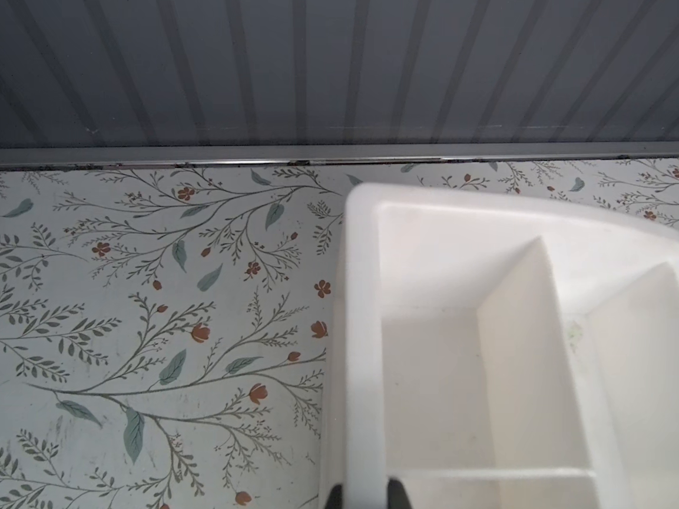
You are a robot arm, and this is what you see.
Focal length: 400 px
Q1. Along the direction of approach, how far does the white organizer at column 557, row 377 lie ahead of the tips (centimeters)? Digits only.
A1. 4.9

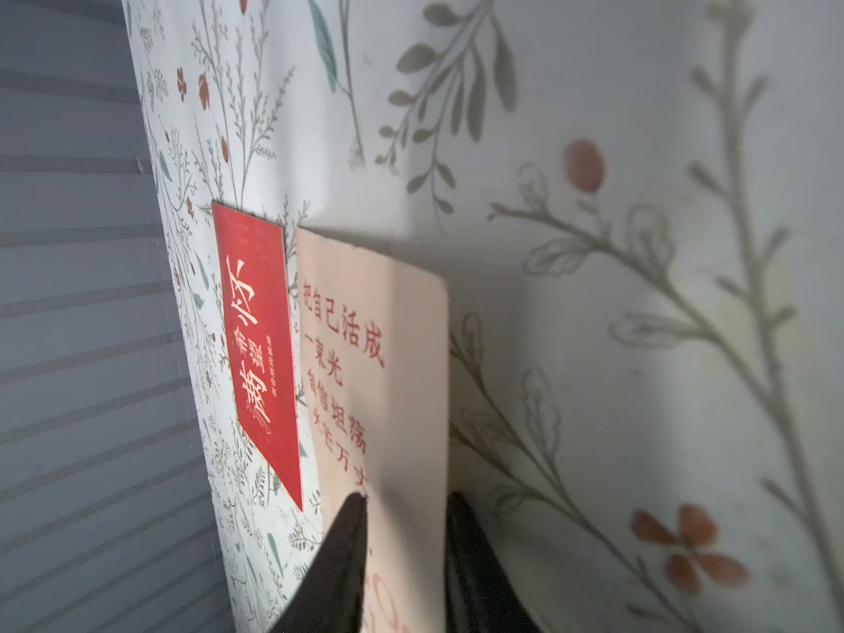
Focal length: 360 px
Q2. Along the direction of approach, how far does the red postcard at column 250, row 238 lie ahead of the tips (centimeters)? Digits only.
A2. 9.6

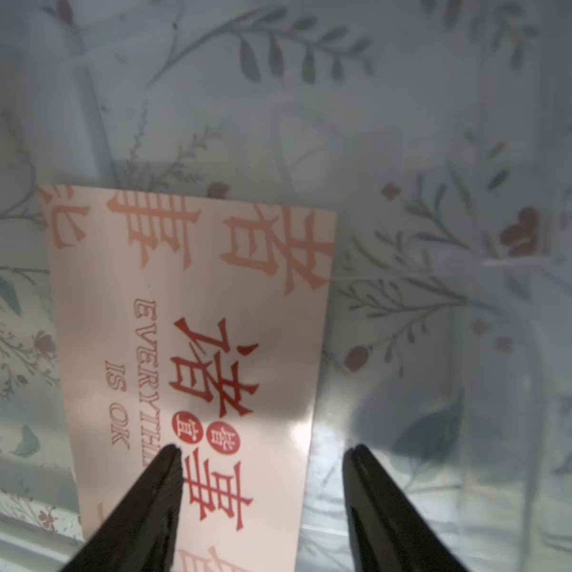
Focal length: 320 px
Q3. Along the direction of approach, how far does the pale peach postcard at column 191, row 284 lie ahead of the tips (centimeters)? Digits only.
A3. 2.7

